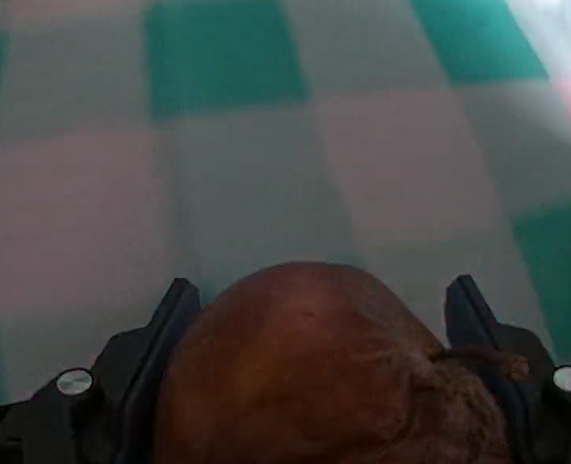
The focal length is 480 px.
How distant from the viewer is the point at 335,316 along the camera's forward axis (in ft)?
0.270

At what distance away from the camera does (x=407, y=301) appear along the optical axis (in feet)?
0.428

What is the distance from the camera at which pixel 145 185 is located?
133 mm

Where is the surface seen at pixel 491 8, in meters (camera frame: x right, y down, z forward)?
(0.085, -0.091, 0.171)

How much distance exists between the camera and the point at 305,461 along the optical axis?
6.6cm

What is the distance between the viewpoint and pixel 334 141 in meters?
0.144

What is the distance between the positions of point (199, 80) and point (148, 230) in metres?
0.051

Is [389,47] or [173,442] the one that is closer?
[173,442]

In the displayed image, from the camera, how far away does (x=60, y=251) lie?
0.124m

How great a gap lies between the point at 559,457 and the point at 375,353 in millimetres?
36

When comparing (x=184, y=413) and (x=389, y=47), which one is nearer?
(x=184, y=413)

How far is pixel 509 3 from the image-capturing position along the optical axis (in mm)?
173

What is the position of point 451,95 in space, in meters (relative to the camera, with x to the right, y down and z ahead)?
(0.057, -0.046, 0.154)

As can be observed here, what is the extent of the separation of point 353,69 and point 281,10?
0.035 metres

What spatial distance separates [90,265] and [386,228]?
83mm

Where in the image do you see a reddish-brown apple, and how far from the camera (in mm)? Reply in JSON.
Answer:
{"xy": [332, 435], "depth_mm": 68}

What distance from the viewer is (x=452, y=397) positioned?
7.3 cm
